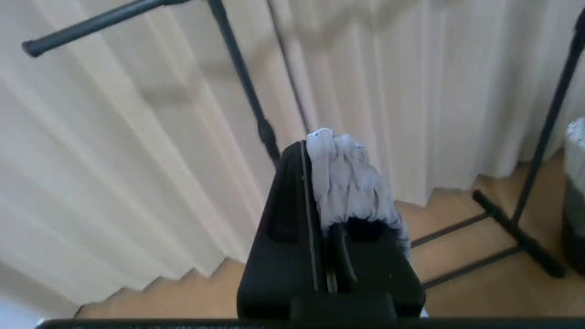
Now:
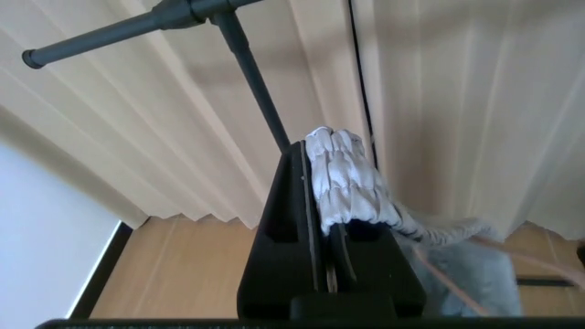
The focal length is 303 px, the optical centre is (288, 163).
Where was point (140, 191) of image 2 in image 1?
[71, 267]
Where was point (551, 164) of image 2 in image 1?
[434, 127]
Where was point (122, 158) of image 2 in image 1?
[51, 224]
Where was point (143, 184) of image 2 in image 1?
[77, 254]
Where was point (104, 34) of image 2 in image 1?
[111, 16]
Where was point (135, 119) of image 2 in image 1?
[76, 165]
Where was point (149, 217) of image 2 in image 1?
[81, 308]
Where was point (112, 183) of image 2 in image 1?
[33, 267]
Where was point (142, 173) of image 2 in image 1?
[77, 238]
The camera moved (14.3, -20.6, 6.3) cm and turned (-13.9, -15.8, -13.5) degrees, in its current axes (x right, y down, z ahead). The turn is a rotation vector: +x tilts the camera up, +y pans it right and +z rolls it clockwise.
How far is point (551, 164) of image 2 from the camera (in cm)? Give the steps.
Match in image 1: (434, 127)
Lens distortion: small
With the camera's turn undone = (434, 127) rotated by (13.9, 15.8, 13.5) degrees = (584, 90)
Disparity in y = 90 − 164 = -74 px
Pixels from centre = 90 − 163 = -73 px
Depth = (focal length × move down − pixels from centre × move ahead) ÷ disparity = (303 × (-20.6) − (-73) × 6.3) ÷ (-74) = (-6241.8 − (-459.9)) ÷ (-74) = -5781.9 ÷ (-74) = 78.1 cm
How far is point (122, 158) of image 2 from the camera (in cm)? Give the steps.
Match in image 1: (51, 224)
Lens distortion: small
With the camera's turn undone = (51, 224) rotated by (13.9, 15.8, 13.5) degrees = (165, 107)
Disparity in y = 107 − 158 = -51 px
Pixels from centre = 107 − 163 = -56 px
Depth = (focal length × move down − pixels from centre × move ahead) ÷ disparity = (303 × (-20.6) − (-56) × 6.3) ÷ (-51) = (-6241.8 − (-352.8)) ÷ (-51) = -5889 ÷ (-51) = 115.5 cm
